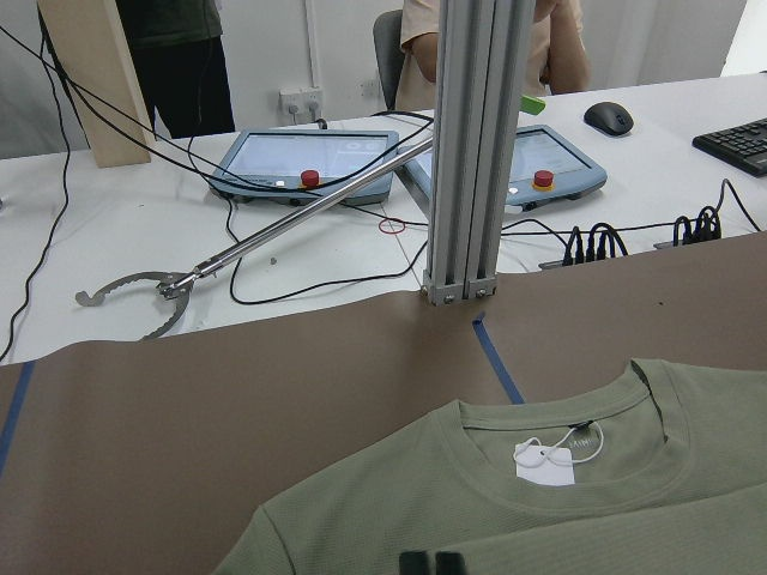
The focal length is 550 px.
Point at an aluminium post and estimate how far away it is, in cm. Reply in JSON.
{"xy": [475, 145], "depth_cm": 43.9}
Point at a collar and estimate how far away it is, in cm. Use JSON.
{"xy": [566, 415], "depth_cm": 43.8}
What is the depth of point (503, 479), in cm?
39.5
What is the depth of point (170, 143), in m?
1.057
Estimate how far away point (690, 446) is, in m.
0.415
